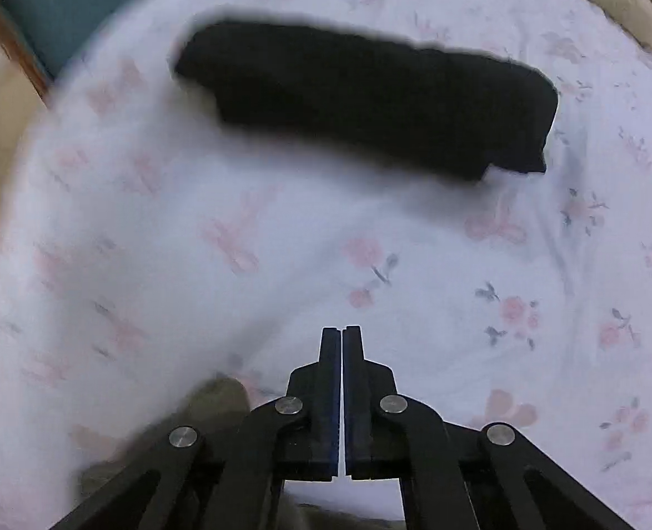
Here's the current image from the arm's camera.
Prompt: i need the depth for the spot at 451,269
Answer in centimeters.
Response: 21 cm

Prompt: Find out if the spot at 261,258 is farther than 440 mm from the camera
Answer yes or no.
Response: no

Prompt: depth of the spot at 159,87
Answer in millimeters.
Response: 269 mm

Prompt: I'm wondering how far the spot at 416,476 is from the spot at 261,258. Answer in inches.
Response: 7 in

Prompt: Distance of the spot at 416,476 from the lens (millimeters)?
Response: 56 mm

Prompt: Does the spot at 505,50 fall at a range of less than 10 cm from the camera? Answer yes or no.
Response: no

